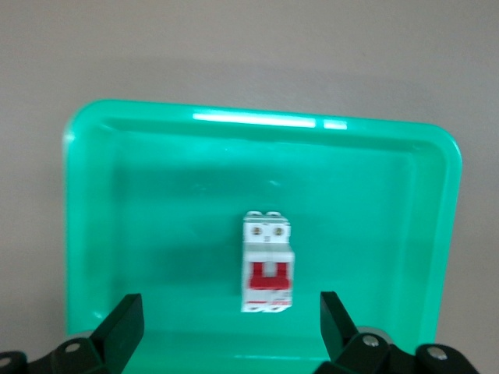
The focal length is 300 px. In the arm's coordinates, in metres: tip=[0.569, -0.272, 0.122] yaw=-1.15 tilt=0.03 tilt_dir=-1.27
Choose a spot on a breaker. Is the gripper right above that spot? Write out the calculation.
Breaker: at (267, 253)
Spot straight below the gripper: (234, 235)
Error right in the image ≈ 0.026 m
Error up in the image ≈ 0.002 m
Image right, in the arm's axes = (cos(yaw), sin(yaw)) = (cos(-1.15), sin(-1.15)) = (0.408, -0.913)
Image up, in the arm's axes = (-sin(yaw), cos(yaw)) = (0.913, 0.408)
Move = error right * image right + error up * image up = 0.026 * (0.408, -0.913) + 0.002 * (0.913, 0.408) = (0.012, -0.023) m
Target = tip + move = (0.569, -0.272) + (0.012, -0.023) = (0.581, -0.295) m
Distance to move = sqrt(0.012^2 + (-0.023)^2) = 0.026 m
Lined up (within 0.02 m)? 0.026 >= 0.02, so no
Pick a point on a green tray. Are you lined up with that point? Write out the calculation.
Green tray: at (165, 178)
Spot straight below the gripper: (234, 235)
Error right in the image ≈ -0.061 m
Error up in the image ≈ 0.055 m
Image right, in the arm's axes = (cos(yaw), sin(yaw)) = (cos(-1.15), sin(-1.15)) = (0.408, -0.913)
Image up, in the arm's axes = (-sin(yaw), cos(yaw)) = (0.913, 0.408)
Move = error right * image right + error up * image up = -0.061 * (0.408, -0.913) + 0.055 * (0.913, 0.408) = (0.025, 0.078) m
Target = tip + move = (0.569, -0.272) + (0.025, 0.078) = (0.594, -0.194) m
Distance to move = sqrt(0.025^2 + 0.078^2) = 0.082 m
Lined up (within 0.02 m)? 0.082 >= 0.02, so no
